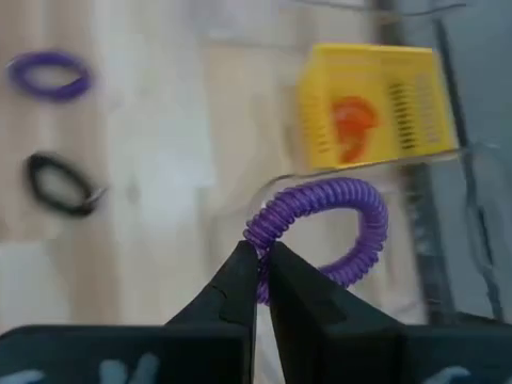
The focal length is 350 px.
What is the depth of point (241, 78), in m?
0.330
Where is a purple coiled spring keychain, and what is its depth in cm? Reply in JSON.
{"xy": [323, 195], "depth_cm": 10.6}
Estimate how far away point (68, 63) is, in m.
0.270
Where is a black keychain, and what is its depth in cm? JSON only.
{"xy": [41, 160], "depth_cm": 25.6}
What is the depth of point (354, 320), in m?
0.060
